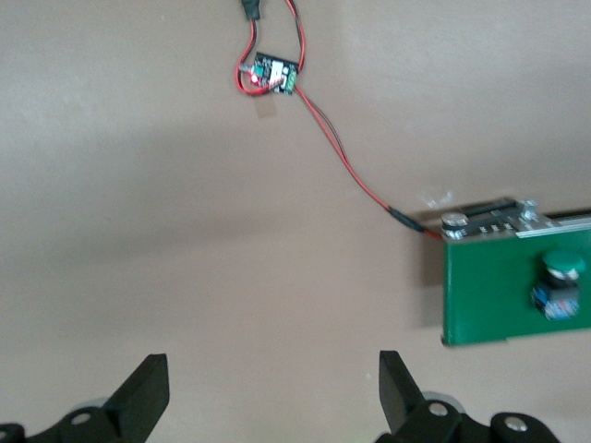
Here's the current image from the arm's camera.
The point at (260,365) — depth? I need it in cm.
56

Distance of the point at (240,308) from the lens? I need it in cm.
52

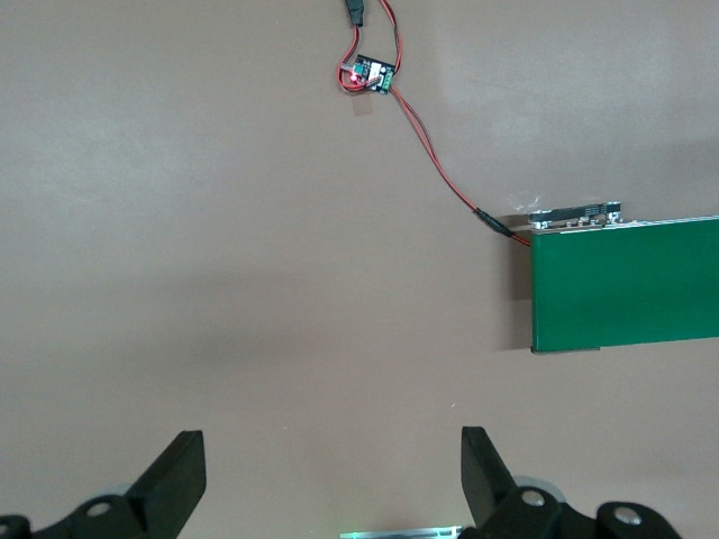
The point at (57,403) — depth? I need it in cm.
64

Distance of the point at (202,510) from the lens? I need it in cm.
68

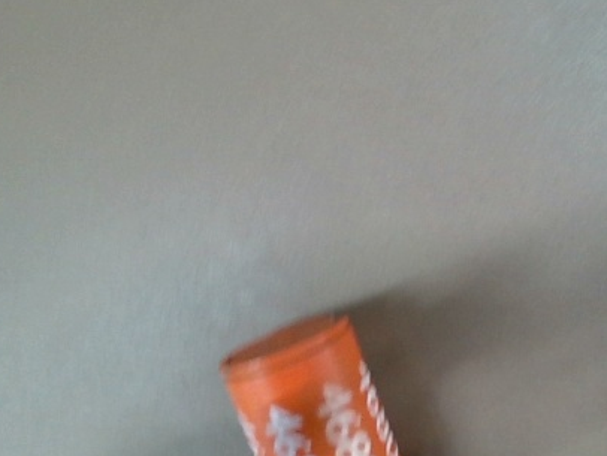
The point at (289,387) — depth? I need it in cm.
16

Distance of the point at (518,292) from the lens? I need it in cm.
19

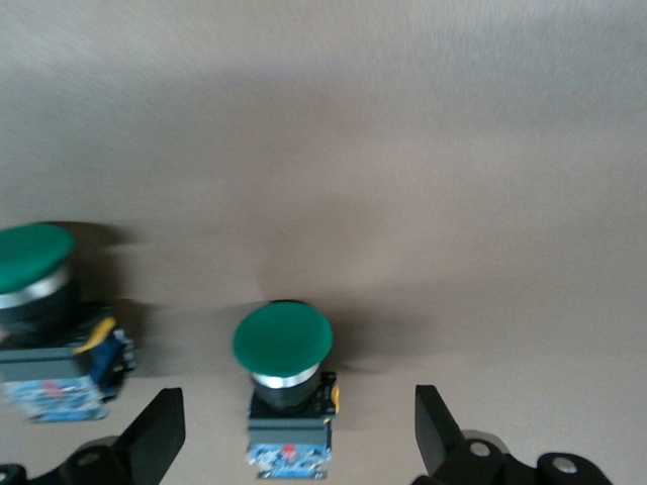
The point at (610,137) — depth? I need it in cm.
14

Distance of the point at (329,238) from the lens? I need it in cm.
15

